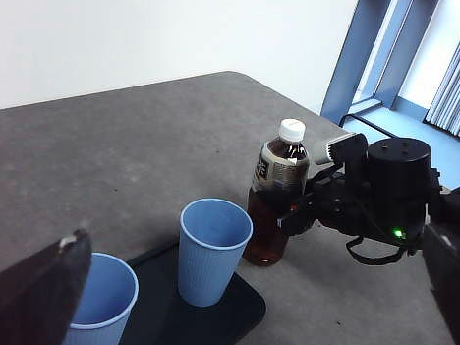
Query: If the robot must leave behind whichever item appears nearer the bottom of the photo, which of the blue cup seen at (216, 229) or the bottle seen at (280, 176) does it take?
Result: the bottle
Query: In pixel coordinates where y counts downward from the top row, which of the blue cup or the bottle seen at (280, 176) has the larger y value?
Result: the blue cup
